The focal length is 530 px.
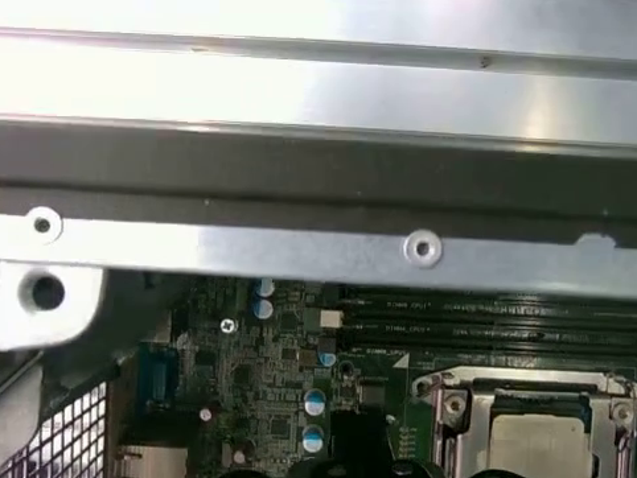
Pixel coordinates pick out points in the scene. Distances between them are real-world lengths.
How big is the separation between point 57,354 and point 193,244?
0.041 metres

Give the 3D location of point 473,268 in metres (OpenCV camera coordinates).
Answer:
(0.020, 0.004, 0.069)

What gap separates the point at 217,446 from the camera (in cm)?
21.8

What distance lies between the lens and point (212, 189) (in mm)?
68

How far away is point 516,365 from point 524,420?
0.072 feet

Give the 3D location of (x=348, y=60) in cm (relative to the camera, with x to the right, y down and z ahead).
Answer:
(1.4, -8.3, 24.2)

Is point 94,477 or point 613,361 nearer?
point 94,477

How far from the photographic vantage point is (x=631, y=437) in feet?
0.702

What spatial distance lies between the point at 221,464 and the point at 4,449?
0.476ft

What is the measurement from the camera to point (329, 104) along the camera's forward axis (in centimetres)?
24.1

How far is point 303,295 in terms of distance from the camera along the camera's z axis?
0.217 m

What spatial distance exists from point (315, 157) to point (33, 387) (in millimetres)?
60

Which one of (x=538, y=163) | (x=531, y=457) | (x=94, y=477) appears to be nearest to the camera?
(x=538, y=163)

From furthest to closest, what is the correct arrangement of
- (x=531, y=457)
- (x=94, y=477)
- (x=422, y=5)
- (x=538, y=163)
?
1. (x=422, y=5)
2. (x=531, y=457)
3. (x=94, y=477)
4. (x=538, y=163)

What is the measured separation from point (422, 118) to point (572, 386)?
13.3 centimetres

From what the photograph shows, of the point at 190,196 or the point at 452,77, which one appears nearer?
the point at 190,196

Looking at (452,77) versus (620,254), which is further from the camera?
(452,77)

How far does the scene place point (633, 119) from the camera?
242 mm

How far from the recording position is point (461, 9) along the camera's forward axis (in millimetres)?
242

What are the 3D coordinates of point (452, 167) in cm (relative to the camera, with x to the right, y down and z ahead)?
(1.7, -0.9, 6.8)

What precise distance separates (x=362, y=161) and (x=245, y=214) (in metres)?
0.017

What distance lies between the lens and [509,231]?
0.226 feet

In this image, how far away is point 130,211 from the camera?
6.9cm
